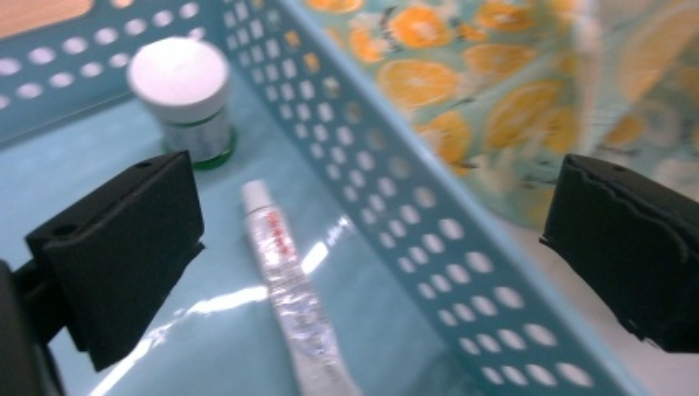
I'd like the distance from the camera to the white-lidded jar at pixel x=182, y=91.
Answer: Close to 15.1 cm.
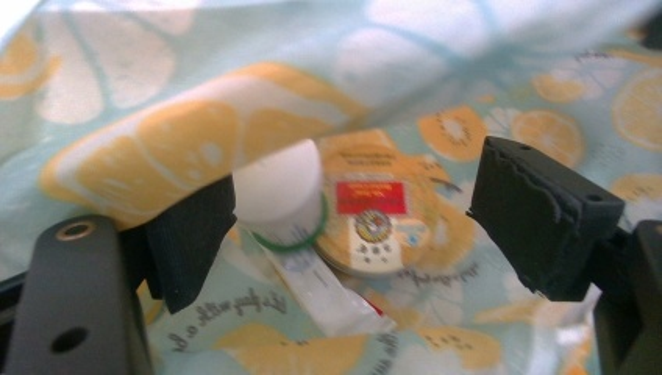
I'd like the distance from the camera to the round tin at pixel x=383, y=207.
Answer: Close to 17.7 cm.
